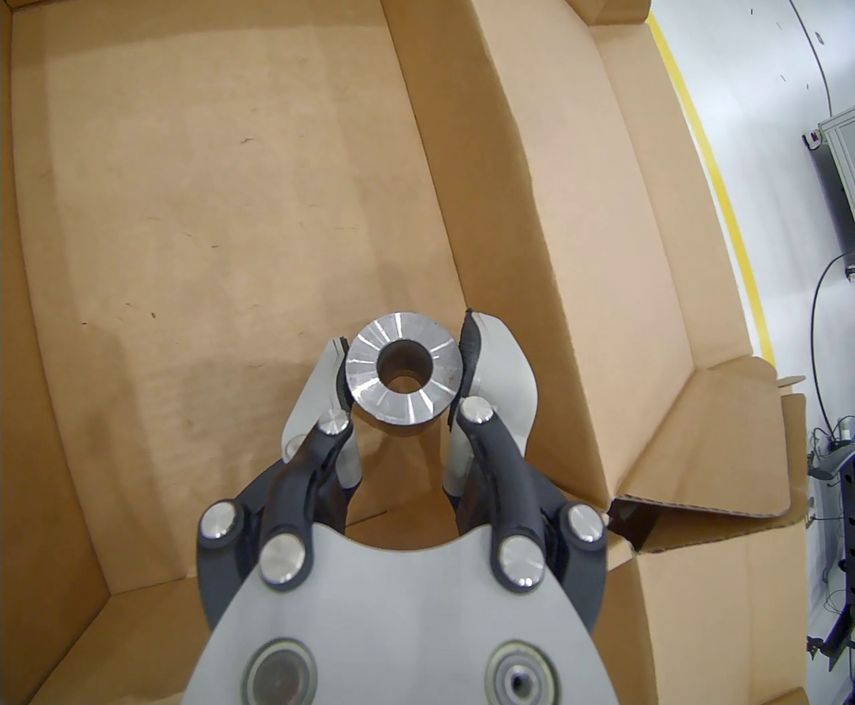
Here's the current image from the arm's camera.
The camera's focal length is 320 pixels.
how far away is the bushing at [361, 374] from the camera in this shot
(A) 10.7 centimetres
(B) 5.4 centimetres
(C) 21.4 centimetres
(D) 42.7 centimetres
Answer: (A)
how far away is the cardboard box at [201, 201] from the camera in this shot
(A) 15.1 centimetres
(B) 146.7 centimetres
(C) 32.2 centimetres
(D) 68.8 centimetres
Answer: (A)
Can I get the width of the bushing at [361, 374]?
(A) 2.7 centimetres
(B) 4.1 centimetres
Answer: (B)
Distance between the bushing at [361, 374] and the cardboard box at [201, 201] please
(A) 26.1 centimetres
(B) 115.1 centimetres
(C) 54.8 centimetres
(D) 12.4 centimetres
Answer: (D)
